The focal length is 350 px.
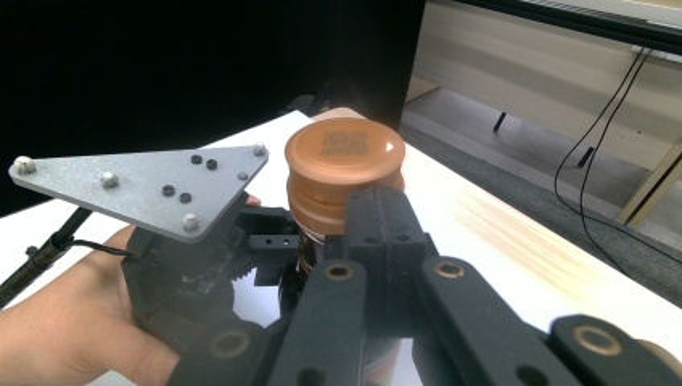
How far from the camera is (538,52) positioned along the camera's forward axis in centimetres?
126.3

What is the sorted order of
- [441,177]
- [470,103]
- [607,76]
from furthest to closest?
1. [470,103]
2. [607,76]
3. [441,177]

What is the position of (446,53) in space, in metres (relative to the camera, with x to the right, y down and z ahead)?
(0.465, -0.610, 1.531)

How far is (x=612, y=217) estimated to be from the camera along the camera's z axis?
1.40 m

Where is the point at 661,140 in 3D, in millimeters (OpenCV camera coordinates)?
(1054, -170, 1139)

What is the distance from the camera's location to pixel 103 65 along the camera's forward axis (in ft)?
2.59

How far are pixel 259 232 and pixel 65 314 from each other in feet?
0.31

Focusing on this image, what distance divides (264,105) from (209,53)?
0.820 ft

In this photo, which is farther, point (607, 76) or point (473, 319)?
point (607, 76)

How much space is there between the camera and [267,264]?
19.8 centimetres

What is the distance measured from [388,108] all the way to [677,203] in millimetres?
1265

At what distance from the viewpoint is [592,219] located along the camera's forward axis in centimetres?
139.3

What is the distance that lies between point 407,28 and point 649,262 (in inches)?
47.91

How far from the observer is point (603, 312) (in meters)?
0.35

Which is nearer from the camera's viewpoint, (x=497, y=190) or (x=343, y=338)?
(x=343, y=338)

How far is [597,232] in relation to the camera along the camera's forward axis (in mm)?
1348

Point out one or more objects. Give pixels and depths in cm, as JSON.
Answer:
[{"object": "round copper-brown cap", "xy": [345, 168], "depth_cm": 11.4}]

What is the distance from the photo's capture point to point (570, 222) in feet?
4.51
